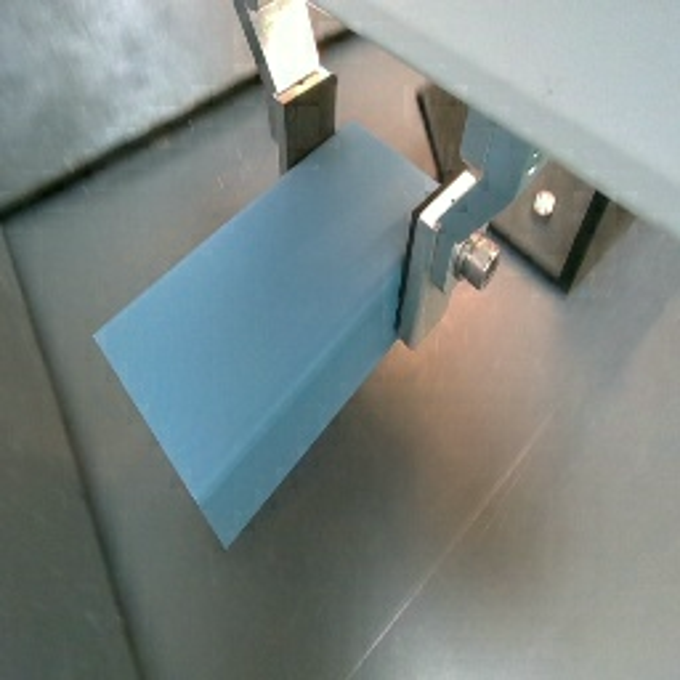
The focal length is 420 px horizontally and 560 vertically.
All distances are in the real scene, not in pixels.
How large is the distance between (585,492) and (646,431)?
0.120 ft

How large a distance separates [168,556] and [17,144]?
0.20m

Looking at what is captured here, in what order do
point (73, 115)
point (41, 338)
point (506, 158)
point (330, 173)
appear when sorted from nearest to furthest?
1. point (506, 158)
2. point (330, 173)
3. point (41, 338)
4. point (73, 115)

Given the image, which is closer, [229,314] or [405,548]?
[229,314]

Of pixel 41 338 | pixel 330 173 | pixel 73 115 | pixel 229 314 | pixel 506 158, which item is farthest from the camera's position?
pixel 73 115

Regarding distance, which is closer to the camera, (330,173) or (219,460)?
(219,460)

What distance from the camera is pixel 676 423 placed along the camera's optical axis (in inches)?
6.56

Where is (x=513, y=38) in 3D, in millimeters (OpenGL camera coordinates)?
(26, 33, -60)

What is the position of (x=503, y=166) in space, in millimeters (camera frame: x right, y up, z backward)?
(41, 32, -98)

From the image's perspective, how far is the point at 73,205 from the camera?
0.793ft

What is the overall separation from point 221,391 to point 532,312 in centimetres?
15.2

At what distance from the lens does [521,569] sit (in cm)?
14.2

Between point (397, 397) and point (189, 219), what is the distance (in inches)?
5.51

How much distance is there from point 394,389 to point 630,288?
12.6 cm

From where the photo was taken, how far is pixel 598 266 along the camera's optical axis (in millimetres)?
208

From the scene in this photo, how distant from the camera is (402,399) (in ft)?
0.57

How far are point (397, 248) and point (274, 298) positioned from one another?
0.132ft

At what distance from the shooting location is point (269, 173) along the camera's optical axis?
250 millimetres

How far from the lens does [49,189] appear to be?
24.4cm

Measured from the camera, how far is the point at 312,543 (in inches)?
5.83

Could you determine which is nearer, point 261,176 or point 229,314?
point 229,314

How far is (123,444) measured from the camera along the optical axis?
168 millimetres

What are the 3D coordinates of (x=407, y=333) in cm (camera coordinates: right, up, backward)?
(2.6, 0.2, -14.1)
